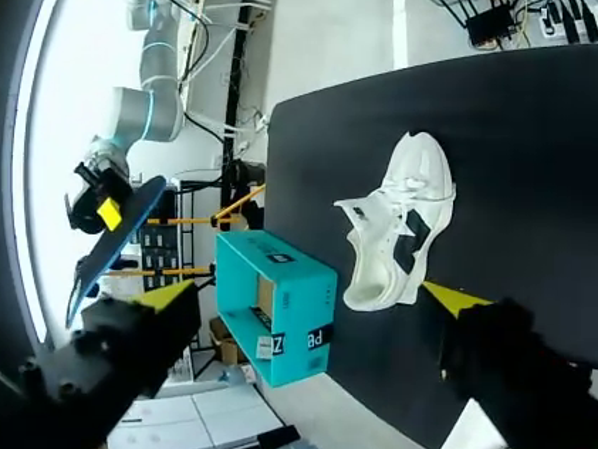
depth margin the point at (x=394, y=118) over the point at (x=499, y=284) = 145 mm.
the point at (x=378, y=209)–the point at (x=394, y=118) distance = 208 mm.
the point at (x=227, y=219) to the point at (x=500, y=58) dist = 2684 mm.
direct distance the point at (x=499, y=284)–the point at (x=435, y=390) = 230 mm.
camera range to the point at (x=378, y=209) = 381 mm.
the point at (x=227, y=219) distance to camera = 2800 mm.
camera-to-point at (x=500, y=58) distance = 299 mm.
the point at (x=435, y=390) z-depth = 432 mm.
